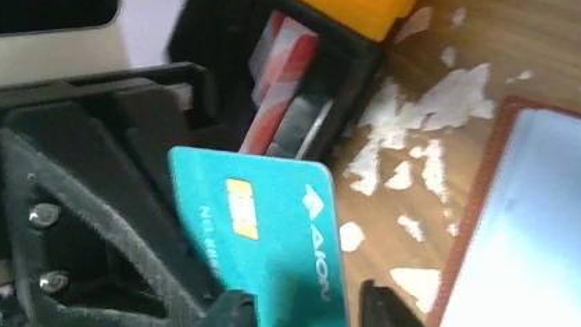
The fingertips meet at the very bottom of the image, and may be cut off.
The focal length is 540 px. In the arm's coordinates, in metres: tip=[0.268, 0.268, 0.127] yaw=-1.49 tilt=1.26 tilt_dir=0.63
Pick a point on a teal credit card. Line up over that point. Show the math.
Teal credit card: pixel (257, 215)
Going straight down, the gripper lands at: (310, 317)
Offset right in the picture ≈ -0.001 m
Offset up in the picture ≈ 0.018 m
Picture right, in the arm's axes = (cos(yaw), sin(yaw)) = (cos(-1.49), sin(-1.49)) = (0.081, -0.997)
Picture up, in the arm's axes = (-sin(yaw), cos(yaw)) = (0.997, 0.081)
Move = offset right · picture right + offset up · picture up = -0.001 · (0.081, -0.997) + 0.018 · (0.997, 0.081) = (0.018, 0.002) m
New position = tip + move = (0.268, 0.268) + (0.018, 0.002) = (0.286, 0.270) m
Length of the move = √(0.018² + 0.002²) = 0.018 m
Lined up to begin with (within 0.02 m)? 0.018 < 0.02, so yes
